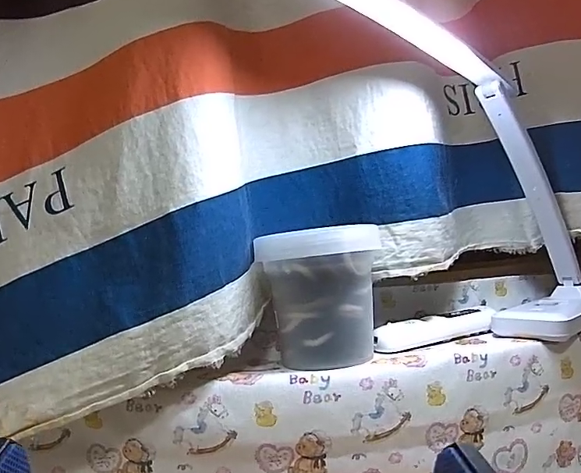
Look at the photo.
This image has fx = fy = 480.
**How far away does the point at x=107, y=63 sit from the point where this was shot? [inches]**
13.2in

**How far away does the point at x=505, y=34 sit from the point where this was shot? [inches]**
16.1in

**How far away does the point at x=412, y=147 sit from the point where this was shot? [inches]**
16.0in

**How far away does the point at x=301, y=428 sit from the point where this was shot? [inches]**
13.0in

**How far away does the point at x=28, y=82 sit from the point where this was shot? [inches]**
12.6in

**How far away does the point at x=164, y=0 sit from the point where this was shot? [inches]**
13.7in

